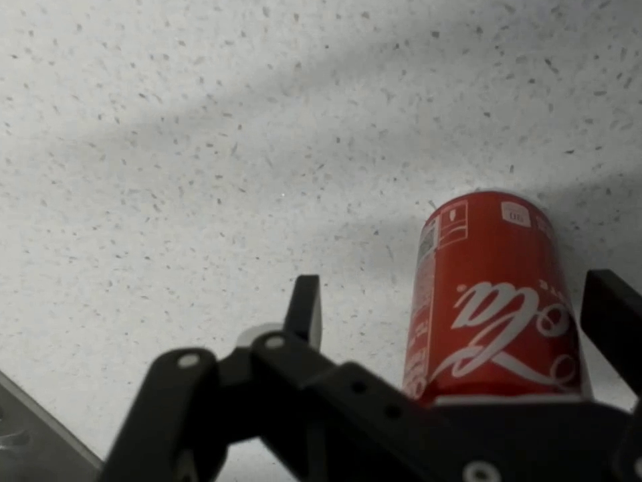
Question: i need the depth for point <624, 128>
Answer: roughly 166 mm

Question: Tell me if point <11, 314> is nearer to the camera than 650 mm.
Answer: yes

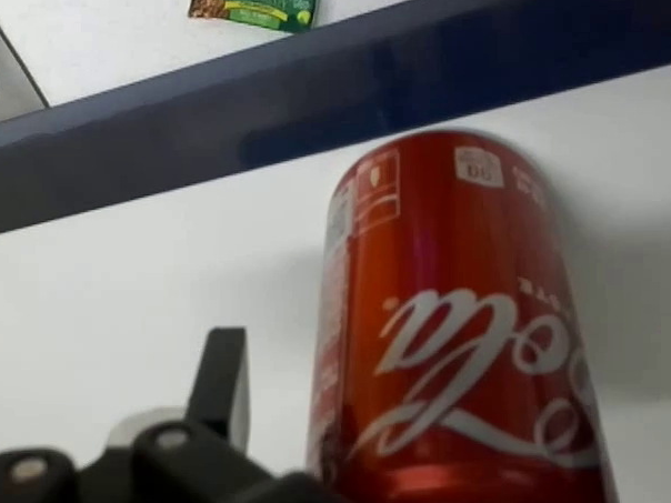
Question: i need the depth for point <649, 411>
Answer: roughly 251 mm

Question: Tell me if point <337, 51> is nearer to the camera than 400 mm.
Answer: yes

